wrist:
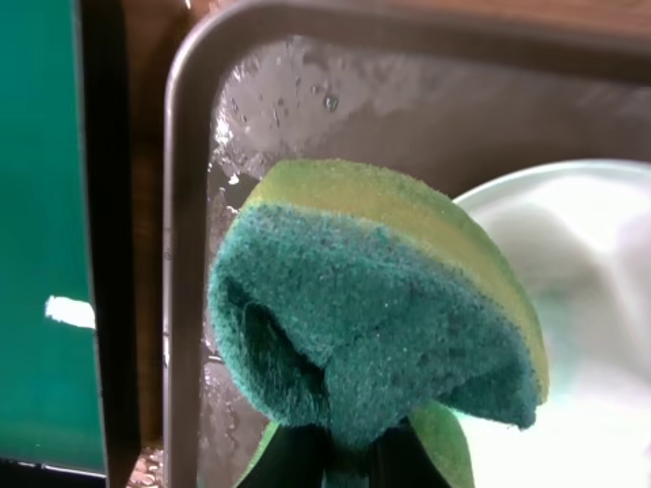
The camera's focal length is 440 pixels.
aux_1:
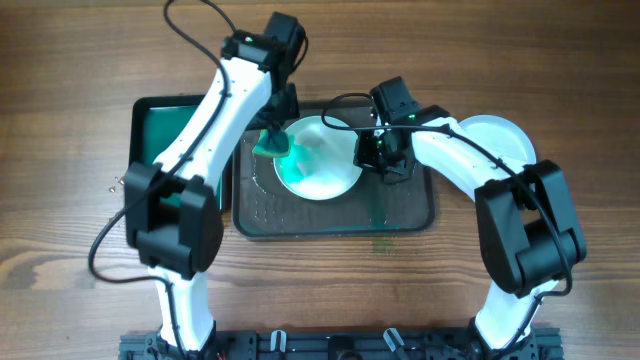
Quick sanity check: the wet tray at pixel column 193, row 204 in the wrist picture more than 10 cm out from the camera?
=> yes
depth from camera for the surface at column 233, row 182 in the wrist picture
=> Roughly 19.7 cm.
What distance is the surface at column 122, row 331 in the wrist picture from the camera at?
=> That's 20.8 cm.
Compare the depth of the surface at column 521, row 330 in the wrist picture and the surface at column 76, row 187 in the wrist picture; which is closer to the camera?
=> The surface at column 521, row 330 in the wrist picture is nearer the lens.
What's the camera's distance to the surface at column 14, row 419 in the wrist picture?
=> Its depth is about 25.4 cm.
